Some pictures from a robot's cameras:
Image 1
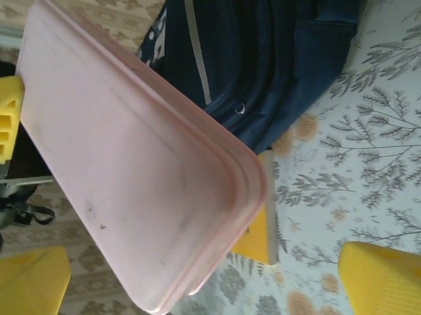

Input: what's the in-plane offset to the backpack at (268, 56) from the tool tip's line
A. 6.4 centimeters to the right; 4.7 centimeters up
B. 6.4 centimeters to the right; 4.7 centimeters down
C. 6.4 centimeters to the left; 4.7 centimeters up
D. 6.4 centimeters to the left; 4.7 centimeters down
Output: A. 6.4 centimeters to the right; 4.7 centimeters up
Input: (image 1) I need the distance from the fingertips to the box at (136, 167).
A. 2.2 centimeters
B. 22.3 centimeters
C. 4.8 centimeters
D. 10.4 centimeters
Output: C. 4.8 centimeters
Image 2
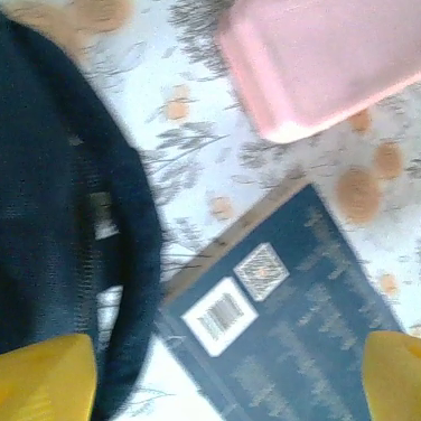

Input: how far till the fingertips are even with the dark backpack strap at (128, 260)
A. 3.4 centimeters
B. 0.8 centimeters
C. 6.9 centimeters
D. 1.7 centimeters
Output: C. 6.9 centimeters
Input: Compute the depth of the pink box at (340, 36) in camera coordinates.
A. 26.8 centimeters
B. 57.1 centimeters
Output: A. 26.8 centimeters
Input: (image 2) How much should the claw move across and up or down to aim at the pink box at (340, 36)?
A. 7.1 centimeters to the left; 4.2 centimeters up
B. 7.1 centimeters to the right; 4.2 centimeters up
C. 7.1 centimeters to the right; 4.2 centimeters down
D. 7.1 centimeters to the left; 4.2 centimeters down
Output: B. 7.1 centimeters to the right; 4.2 centimeters up
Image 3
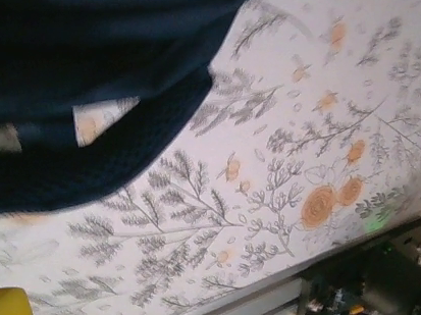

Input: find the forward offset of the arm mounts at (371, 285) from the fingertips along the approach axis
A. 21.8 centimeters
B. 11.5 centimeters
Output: A. 21.8 centimeters
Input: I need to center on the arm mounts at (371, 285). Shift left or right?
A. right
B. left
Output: A. right
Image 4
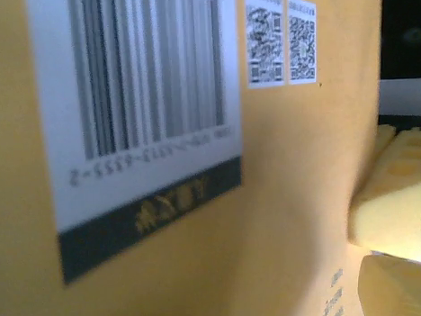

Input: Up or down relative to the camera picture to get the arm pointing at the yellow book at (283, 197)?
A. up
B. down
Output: A. up
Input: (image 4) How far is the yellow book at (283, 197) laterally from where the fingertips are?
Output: 1.0 centimeters to the right.
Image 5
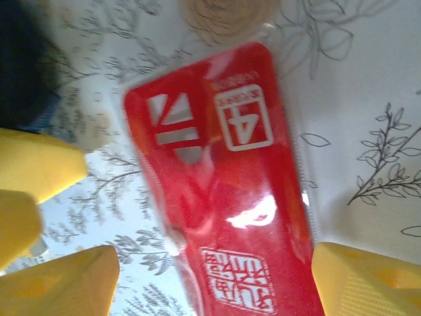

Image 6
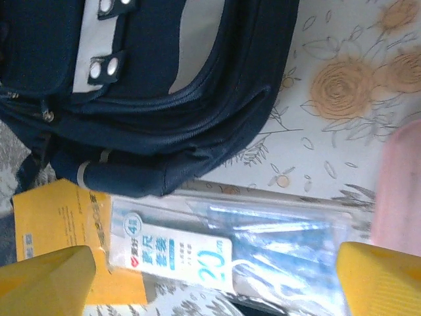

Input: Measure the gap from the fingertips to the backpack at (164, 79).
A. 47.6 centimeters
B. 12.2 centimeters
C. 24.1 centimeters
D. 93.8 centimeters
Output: B. 12.2 centimeters
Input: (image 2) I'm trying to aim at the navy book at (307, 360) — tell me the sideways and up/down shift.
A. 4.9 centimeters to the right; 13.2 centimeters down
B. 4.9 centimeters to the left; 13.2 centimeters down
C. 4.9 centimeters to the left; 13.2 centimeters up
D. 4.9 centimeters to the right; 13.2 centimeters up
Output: A. 4.9 centimeters to the right; 13.2 centimeters down
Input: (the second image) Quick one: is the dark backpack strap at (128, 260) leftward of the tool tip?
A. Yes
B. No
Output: A. Yes
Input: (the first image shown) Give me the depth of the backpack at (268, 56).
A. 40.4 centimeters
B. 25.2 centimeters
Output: B. 25.2 centimeters
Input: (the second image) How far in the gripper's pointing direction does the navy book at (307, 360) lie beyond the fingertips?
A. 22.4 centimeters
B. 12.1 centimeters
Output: B. 12.1 centimeters
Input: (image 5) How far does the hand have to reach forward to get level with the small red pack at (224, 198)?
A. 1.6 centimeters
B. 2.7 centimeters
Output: B. 2.7 centimeters
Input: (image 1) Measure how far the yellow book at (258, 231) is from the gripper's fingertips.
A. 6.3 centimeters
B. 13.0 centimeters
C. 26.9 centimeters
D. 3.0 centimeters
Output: C. 26.9 centimeters
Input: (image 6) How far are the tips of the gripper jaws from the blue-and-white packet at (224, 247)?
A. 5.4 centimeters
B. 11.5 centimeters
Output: B. 11.5 centimeters
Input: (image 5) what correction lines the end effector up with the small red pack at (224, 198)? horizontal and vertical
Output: 0.4 centimeters to the right; 0.7 centimeters up.
